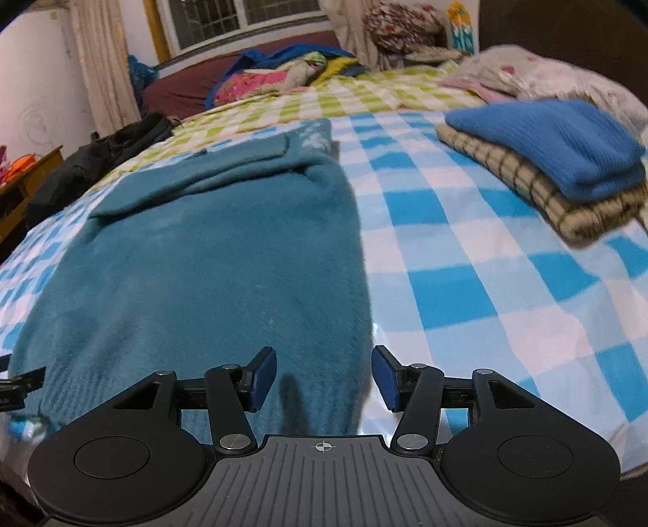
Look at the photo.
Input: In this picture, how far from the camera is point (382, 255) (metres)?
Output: Close to 0.244 m.
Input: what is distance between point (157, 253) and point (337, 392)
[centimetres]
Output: 24.0 cm
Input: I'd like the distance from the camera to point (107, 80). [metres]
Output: Point (107, 80) sits about 1.491 m away.
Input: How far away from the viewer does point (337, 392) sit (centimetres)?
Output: Maybe 15.8 cm.
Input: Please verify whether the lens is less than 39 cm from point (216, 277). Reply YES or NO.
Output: YES.
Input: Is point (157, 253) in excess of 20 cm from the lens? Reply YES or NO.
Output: YES.
